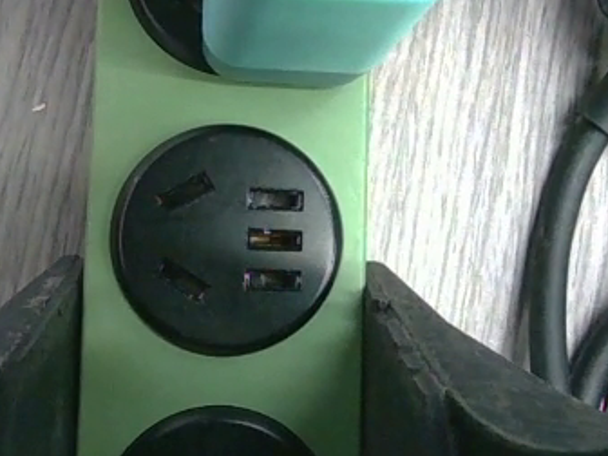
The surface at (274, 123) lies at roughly 5 inches from the camera.
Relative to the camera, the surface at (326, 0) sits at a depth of 3 inches.
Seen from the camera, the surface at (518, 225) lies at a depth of 7 inches.
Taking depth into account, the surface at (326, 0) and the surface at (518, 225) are 4 inches apart.
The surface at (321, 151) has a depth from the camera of 5 inches.
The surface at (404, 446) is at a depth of 4 inches.
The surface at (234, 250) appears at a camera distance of 5 inches.
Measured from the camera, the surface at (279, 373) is 5 inches away.
